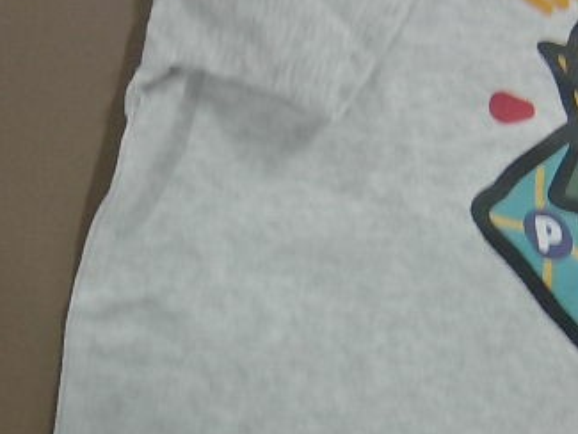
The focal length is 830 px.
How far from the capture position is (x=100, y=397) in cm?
31.6

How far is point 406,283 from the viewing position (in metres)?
0.357

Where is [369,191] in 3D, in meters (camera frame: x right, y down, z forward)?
(0.034, -0.011, 0.361)

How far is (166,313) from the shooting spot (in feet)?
1.076

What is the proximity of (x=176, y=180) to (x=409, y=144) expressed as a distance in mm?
105

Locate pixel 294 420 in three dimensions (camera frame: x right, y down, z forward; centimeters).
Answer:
(0.2, 8.3, 33.1)

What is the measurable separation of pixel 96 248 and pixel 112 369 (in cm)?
4.8

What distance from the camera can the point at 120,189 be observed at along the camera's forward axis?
331 mm

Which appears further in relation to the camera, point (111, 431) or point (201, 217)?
point (201, 217)

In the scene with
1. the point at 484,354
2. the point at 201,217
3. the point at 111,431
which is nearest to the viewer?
the point at 111,431

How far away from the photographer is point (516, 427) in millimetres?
362

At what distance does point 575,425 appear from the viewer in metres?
0.373

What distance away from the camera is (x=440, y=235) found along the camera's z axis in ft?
1.202

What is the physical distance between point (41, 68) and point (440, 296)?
192 mm

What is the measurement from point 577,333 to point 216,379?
0.168 m

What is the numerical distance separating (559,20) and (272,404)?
0.225 meters

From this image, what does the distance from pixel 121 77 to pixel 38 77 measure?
33 mm

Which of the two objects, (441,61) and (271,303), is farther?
(441,61)

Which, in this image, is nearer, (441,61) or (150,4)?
(150,4)

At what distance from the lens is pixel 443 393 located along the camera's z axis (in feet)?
1.160

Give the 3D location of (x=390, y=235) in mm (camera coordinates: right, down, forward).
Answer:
(43, 8, 359)

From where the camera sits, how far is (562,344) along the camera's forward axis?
0.378m

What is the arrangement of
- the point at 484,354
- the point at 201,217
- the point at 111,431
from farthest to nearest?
the point at 484,354
the point at 201,217
the point at 111,431
